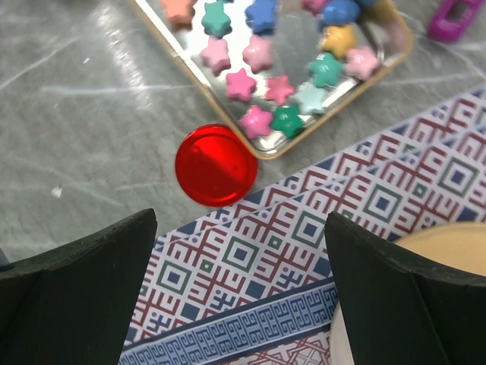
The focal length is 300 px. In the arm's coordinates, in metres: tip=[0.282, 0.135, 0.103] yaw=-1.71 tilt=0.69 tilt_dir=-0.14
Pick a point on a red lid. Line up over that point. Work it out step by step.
Red lid: pixel (216, 169)
Where the gripper would land: (243, 185)
Offset right in the picture ≈ -0.019 m
Offset up in the picture ≈ 0.012 m
Picture right, in the arm's axes = (cos(yaw), sin(yaw)) = (cos(-1.71), sin(-1.71)) = (-0.139, -0.990)
Picture up, in the arm's axes = (-sin(yaw), cos(yaw)) = (0.990, -0.139)
Move = offset right · picture right + offset up · picture up = -0.019 · (-0.139, -0.990) + 0.012 · (0.990, -0.139) = (0.015, 0.017) m
Goal = tip + move = (0.282, 0.135) + (0.015, 0.017) = (0.297, 0.152) m
Distance to move = √(0.015² + 0.017²) = 0.023 m
Already lined up (within 0.02 m)? 0.023 ≥ 0.02, so no
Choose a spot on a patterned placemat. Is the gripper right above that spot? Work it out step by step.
Patterned placemat: pixel (241, 288)
Where the gripper would land: (243, 185)
Offset right in the picture ≈ -0.001 m
Offset up in the picture ≈ -0.094 m
Picture right, in the arm's axes = (cos(yaw), sin(yaw)) = (cos(-1.71), sin(-1.71)) = (-0.139, -0.990)
Picture up, in the arm's axes = (-sin(yaw), cos(yaw)) = (0.990, -0.139)
Move = offset right · picture right + offset up · picture up = -0.001 · (-0.139, -0.990) + (-0.094) · (0.990, -0.139) = (-0.093, 0.014) m
Goal = tip + move = (0.282, 0.135) + (-0.093, 0.014) = (0.189, 0.149) m
Distance to move = √((-0.093)² + 0.014²) = 0.094 m
Lined up (within 0.02 m)? 0.094 ≥ 0.02, so no
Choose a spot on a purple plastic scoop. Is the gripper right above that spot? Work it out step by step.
Purple plastic scoop: pixel (454, 15)
Where the gripper would land: (243, 185)
Offset right in the picture ≈ 0.146 m
Offset up in the picture ≈ 0.119 m
Picture right, in the arm's axes = (cos(yaw), sin(yaw)) = (cos(-1.71), sin(-1.71)) = (-0.139, -0.990)
Picture up, in the arm's axes = (-sin(yaw), cos(yaw)) = (0.990, -0.139)
Move = offset right · picture right + offset up · picture up = 0.146 · (-0.139, -0.990) + 0.119 · (0.990, -0.139) = (0.098, -0.161) m
Goal = tip + move = (0.282, 0.135) + (0.098, -0.161) = (0.380, -0.026) m
Distance to move = √(0.098² + (-0.161)²) = 0.188 m
Lined up (within 0.02 m)? 0.188 ≥ 0.02, so no
